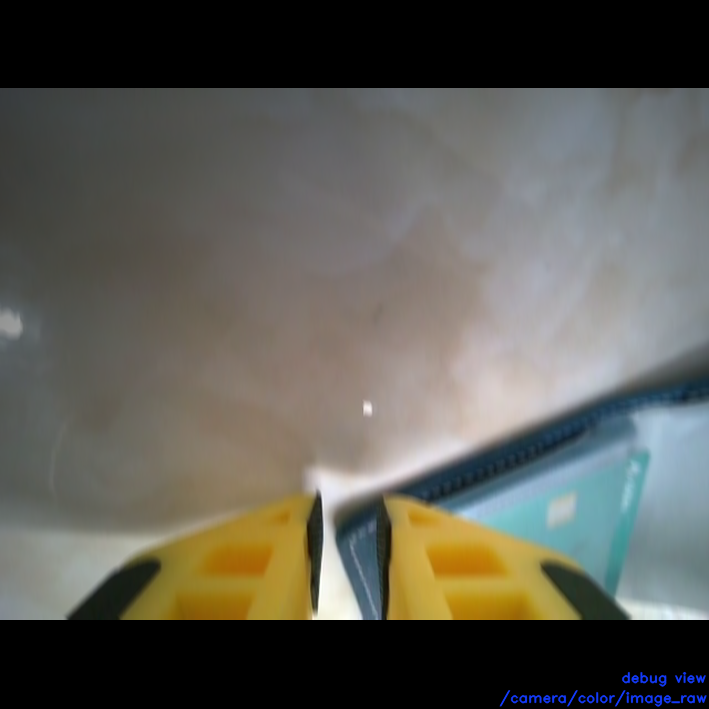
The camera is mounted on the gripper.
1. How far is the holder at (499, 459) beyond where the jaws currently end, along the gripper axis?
About 1.9 cm, forward only.
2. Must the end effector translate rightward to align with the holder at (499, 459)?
Yes.
